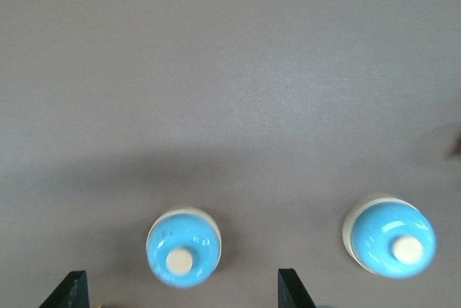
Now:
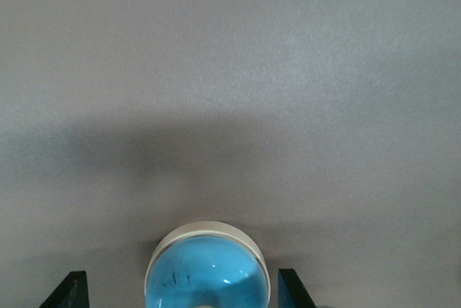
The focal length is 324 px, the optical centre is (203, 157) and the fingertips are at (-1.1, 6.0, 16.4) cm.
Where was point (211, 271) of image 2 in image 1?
[185, 231]
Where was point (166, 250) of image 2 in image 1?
[160, 221]
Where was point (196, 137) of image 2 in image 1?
[184, 158]
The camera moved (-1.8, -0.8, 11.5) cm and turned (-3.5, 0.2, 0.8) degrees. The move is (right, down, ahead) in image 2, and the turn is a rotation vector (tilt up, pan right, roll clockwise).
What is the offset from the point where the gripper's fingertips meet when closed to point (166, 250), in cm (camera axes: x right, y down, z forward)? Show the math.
Same point in image 1: (160, 221)
Lens distortion: small
With the camera's turn undone = (160, 221) rotated by (3.5, -0.2, -0.8) degrees = (160, 201)
Parallax in y = 201 - 250 = -49 px
Pixels from centre = 201 - 157 = 44 px
Depth = (focal length * move down - pixels from centre * move ahead) / parallax = (324 * (-0.8) - 44 * 11.5) / (-49) = (-259.2 - 506) / (-49) = -765.2 / (-49) = 15.6 cm
Right of the camera = (x - centre x) * depth / focal length = (166 - 203) * 15.6 / 324 = -1.8 cm
Down from the camera = (y - centre y) * depth / focal length = (250 - 157) * 15.6 / 324 = 4.5 cm
Offset = (right, down, depth) - fingertips = (-1.8, 4.5, 15.6) - (-1.1, 6.0, 16.4) = (-0.7, -1.5, -0.8) cm
Between the fingers? maybe
